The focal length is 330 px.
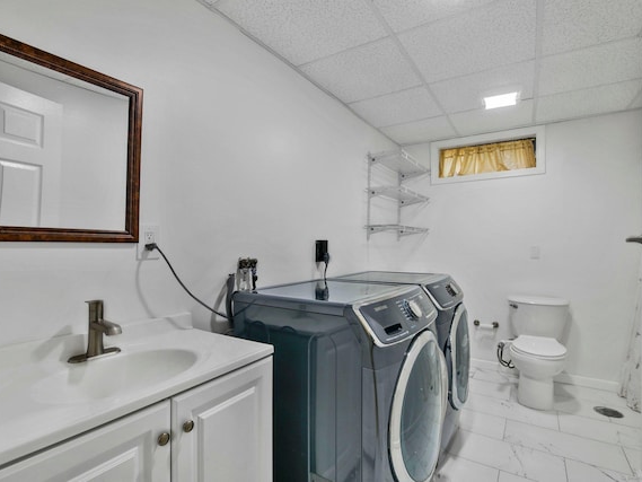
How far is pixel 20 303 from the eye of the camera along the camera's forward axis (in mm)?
999

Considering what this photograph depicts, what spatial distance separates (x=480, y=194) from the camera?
335cm

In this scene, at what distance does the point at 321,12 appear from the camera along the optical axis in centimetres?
166

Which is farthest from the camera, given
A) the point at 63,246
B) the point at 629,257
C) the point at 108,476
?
the point at 629,257

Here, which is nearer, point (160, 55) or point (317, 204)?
point (160, 55)

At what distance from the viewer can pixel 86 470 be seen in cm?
69

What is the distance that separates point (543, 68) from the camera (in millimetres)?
2144

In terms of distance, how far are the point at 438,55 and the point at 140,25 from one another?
163cm

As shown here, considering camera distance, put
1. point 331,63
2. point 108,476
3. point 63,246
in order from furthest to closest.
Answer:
point 331,63 → point 63,246 → point 108,476

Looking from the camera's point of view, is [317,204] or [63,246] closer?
[63,246]

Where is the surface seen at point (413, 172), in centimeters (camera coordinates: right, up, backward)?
(103, 77, -366)

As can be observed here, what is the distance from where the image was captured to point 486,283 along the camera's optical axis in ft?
10.8

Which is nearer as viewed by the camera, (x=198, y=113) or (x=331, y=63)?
(x=198, y=113)

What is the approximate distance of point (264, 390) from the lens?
1.18 m

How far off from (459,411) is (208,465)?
1734mm

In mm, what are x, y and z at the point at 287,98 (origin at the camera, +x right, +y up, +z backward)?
(-219, 920, -2118)

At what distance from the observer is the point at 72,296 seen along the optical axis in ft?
3.65

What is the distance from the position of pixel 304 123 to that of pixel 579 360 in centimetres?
312

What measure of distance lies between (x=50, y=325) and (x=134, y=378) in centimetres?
32

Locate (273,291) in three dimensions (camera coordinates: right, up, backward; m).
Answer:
(-0.25, -0.27, -1.72)

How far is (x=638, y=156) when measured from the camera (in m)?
2.74

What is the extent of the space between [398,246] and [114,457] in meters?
3.30

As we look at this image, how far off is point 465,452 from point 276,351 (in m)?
1.42
